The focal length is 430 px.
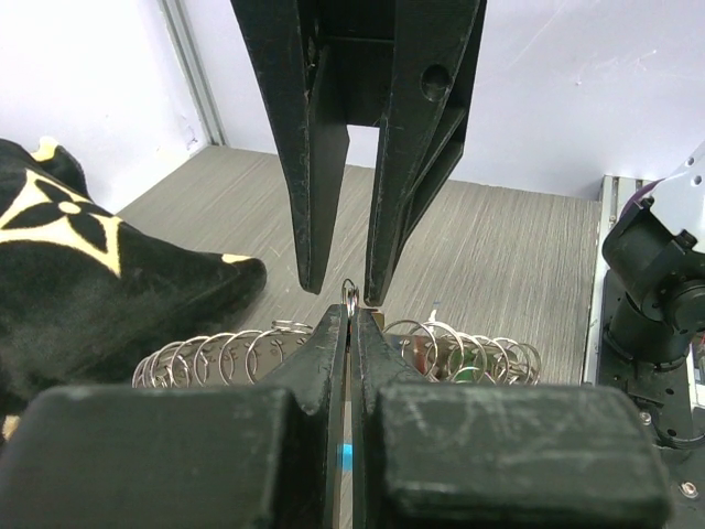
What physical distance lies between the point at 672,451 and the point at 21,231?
563mm

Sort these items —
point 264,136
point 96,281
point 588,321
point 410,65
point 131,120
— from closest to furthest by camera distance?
point 410,65, point 96,281, point 588,321, point 131,120, point 264,136

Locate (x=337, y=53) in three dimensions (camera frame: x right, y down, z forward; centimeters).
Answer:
(-0.5, -7.3, 14.7)

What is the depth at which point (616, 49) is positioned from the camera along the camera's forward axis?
53.0 cm

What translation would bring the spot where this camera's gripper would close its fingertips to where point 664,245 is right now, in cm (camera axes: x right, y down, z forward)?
(23.0, -3.2, 16.2)

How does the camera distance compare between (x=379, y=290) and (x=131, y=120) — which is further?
(x=131, y=120)

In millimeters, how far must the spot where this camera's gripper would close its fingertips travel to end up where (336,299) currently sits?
363

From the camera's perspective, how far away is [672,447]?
0.340 metres

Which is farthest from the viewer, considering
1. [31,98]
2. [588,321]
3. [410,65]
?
[31,98]

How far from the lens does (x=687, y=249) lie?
0.967 ft

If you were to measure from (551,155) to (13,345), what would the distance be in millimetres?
687

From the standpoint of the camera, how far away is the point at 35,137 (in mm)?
604

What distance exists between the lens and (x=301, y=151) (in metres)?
0.138

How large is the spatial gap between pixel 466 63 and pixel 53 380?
41.5 cm

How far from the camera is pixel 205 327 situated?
1.459 ft

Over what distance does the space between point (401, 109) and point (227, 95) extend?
31.60 inches

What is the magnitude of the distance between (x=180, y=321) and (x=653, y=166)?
2.141ft

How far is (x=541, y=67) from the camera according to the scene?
22.66 inches

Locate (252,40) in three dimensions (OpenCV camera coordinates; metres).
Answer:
(-0.028, -0.064, 0.121)

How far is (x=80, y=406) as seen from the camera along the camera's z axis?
0.111 ft

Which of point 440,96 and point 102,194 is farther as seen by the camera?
point 102,194

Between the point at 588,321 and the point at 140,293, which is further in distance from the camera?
the point at 588,321

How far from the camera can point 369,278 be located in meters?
0.153

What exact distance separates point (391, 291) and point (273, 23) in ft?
1.345

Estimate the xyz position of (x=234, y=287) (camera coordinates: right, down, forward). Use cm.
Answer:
(-13.0, 2.3, 47.4)

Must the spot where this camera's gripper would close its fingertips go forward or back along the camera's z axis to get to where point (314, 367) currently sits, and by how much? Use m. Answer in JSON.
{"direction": "back", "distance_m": 0.059}

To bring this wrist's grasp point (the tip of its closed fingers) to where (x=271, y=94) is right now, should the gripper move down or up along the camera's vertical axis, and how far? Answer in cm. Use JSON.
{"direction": "up", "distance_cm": 6.9}
